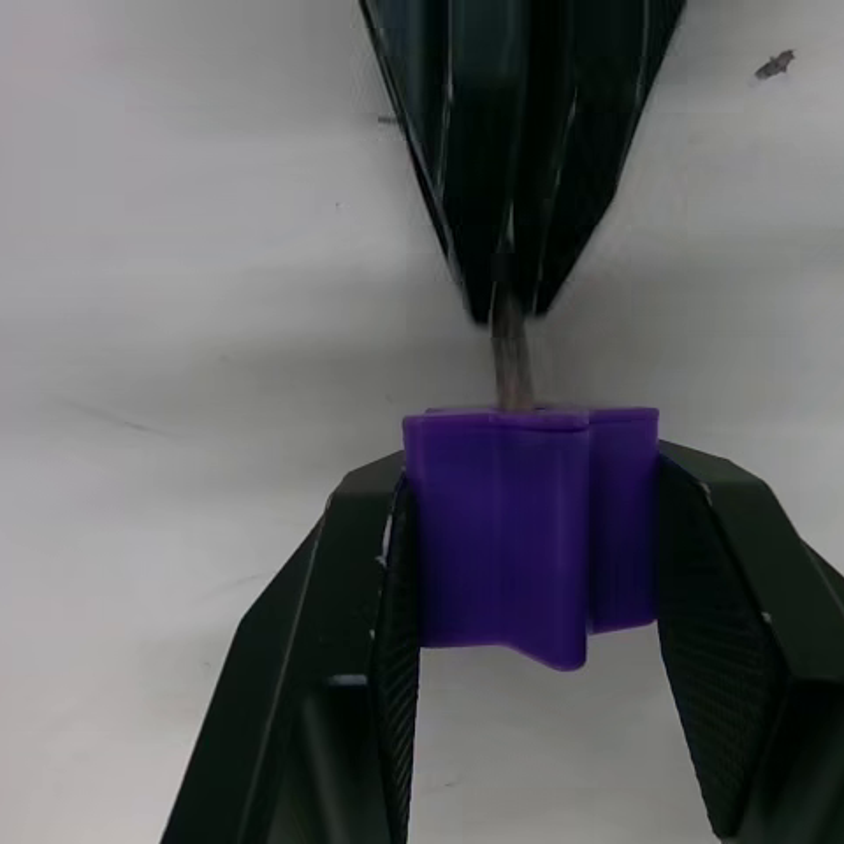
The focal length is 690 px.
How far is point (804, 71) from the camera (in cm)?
11.1
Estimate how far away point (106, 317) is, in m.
0.10
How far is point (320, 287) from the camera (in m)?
0.10
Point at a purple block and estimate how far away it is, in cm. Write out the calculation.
Pixel: (535, 502)
Opposite edges: (531, 414), (531, 654)
Apparent span = 654 - 414 = 240 px
Actual span ≈ 2.9 cm
Distance = focal length · actual span / apparent span = 690 · 2.9 / 240 = 8.3 cm
